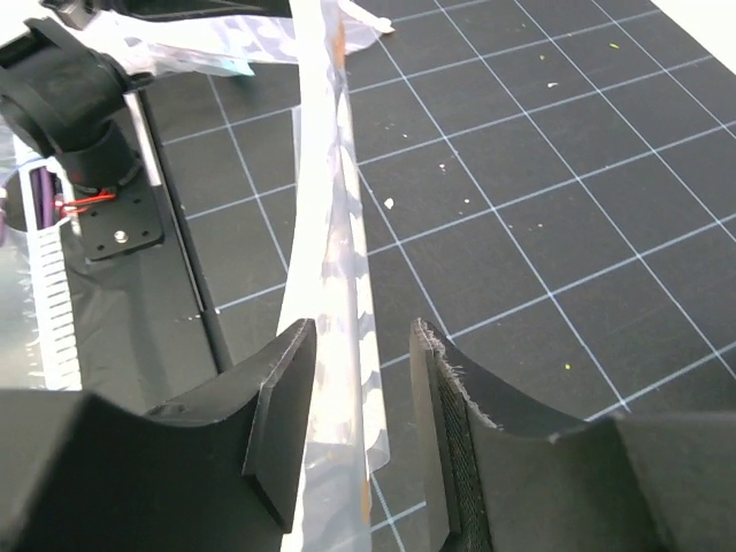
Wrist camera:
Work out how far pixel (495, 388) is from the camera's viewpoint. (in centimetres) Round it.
8 centimetres
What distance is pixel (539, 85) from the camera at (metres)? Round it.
0.54 metres
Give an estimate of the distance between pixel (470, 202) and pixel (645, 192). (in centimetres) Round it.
19 centimetres
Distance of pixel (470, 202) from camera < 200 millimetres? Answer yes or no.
no
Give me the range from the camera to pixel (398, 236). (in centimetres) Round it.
44 centimetres
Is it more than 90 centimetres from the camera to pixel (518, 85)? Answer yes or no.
no
